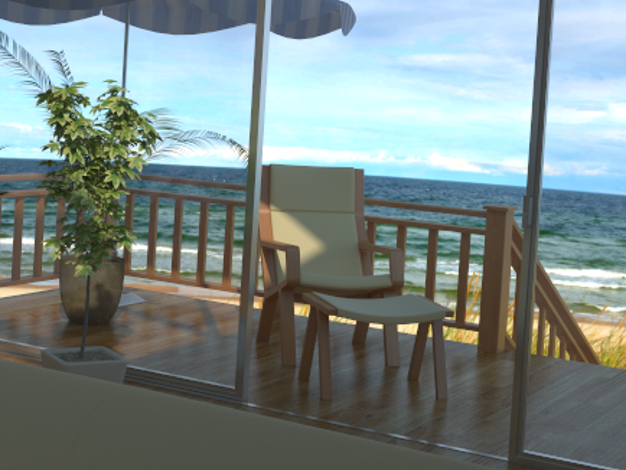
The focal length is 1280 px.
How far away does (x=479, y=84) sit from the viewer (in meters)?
11.7

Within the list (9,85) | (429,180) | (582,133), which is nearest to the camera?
(582,133)

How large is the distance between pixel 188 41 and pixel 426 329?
1841 millimetres

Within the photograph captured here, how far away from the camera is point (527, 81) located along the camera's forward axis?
38.2ft

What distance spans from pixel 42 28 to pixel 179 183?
3.69ft

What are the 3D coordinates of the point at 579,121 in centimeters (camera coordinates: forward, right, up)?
(493, 102, 44)

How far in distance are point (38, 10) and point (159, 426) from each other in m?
3.73

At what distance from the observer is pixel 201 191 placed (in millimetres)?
5857

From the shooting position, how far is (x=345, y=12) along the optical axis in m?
7.60

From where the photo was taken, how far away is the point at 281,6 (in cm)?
695

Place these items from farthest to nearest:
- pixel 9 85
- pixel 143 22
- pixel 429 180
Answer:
1. pixel 429 180
2. pixel 9 85
3. pixel 143 22

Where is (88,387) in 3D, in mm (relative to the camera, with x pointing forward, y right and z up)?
(3205, -560, -378)

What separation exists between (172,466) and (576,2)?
276 cm

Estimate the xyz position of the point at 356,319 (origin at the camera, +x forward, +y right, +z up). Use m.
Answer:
(5.93, 0.20, -0.38)

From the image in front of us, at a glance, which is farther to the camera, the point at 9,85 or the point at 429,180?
the point at 429,180

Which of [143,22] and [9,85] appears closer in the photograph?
[143,22]

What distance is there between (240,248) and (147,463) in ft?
9.35

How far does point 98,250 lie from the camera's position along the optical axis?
5393mm

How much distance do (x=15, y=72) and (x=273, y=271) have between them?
178 cm

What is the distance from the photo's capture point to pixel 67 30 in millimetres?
6176

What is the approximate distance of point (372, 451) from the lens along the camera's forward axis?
2.83 meters

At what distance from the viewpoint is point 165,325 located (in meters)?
6.01

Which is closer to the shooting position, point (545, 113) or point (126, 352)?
point (545, 113)
